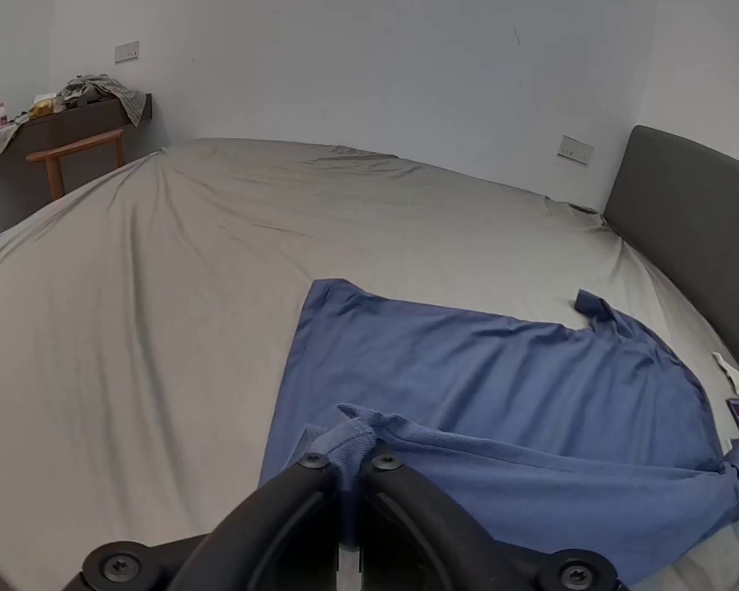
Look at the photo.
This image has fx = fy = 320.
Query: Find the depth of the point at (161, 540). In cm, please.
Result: The depth is 15.9 cm.
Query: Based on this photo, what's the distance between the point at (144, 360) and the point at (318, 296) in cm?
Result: Somewhere around 22.4 cm.
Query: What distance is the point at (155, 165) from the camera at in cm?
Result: That's 86.8 cm.
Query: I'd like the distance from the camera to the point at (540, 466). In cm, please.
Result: Its depth is about 24.8 cm.
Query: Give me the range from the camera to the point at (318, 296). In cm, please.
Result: Approximately 40.3 cm.
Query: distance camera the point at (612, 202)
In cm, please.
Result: Roughly 117.1 cm.
